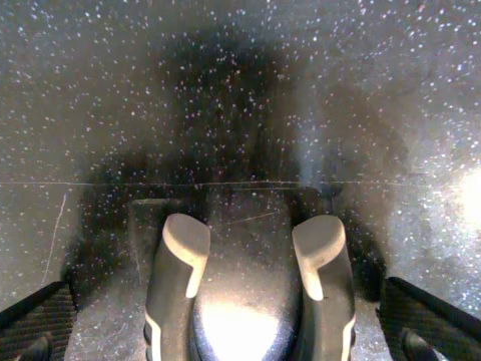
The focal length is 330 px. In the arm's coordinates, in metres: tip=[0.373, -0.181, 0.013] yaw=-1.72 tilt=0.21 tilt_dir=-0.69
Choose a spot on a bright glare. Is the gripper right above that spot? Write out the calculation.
Bright glare: at (239, 329)
Spot straight below the gripper: (219, 301)
Gap right in the picture ≈ 0.005 m
Gap up in the picture ≈ -0.009 m
Picture right, in the arm's axes = (cos(yaw), sin(yaw)) = (cos(-1.72), sin(-1.72)) = (-0.149, -0.989)
Picture up, in the arm's axes = (-sin(yaw), cos(yaw)) = (0.989, -0.149)
Move = gap right × picture right + gap up × picture up = 0.005 × (-0.149, -0.989) + (-0.009) × (0.989, -0.149) = (-0.010, -0.004) m
Goal = tip + move = (0.373, -0.181) + (-0.010, -0.004) = (0.363, -0.185) m
Length of the move = √((-0.010)² + (-0.004)²) = 0.011 m
Lined up (within 0.02 m)? 0.011 < 0.02, so yes
